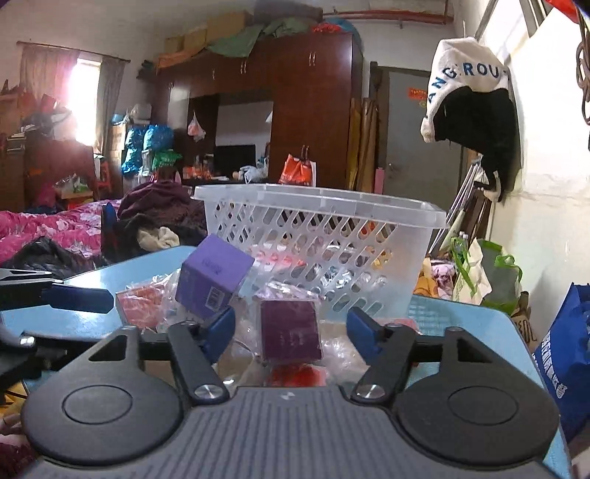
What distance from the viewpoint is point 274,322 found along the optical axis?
5.11 inches

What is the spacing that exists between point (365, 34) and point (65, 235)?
10.954 feet

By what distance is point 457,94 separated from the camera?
0.944m

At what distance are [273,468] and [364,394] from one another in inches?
1.11

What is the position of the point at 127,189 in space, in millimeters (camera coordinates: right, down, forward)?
(-2068, -731, 2980)

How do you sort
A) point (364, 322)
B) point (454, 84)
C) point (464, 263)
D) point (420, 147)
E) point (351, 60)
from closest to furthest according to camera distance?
1. point (364, 322)
2. point (464, 263)
3. point (454, 84)
4. point (351, 60)
5. point (420, 147)

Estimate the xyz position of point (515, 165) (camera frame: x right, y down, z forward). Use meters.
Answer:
(1.022, -0.374, 0.907)

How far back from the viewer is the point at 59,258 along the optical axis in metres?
0.760

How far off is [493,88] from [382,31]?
2.126 m

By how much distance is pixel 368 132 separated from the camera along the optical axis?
249.9cm

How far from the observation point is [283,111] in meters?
2.428

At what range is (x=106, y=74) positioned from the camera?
253.9cm

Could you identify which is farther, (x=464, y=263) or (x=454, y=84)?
(x=454, y=84)

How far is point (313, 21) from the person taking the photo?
215.4 cm

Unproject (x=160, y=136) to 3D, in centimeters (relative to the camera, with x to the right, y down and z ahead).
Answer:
(-153.3, -129.1, 278.4)

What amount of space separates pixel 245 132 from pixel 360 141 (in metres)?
1.398

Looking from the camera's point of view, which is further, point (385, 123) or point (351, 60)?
point (385, 123)

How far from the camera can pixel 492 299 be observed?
0.568 m

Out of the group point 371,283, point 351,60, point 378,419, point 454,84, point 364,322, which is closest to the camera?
point 378,419

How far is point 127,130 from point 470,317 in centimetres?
384.4

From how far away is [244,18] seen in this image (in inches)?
91.41

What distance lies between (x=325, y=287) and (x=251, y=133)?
10.365ft
